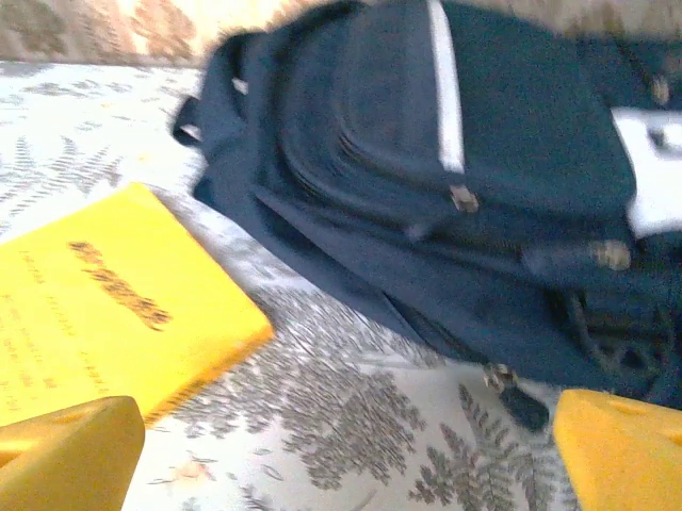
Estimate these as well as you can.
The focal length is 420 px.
approach-axis distance from the fingertips to the student bag at pixel <458, 182>: 0.11 m
EE-frame vertical error the student bag at pixel <458, 182>: Up: 0.02 m
required lateral move for the student bag at pixel <458, 182>: Right
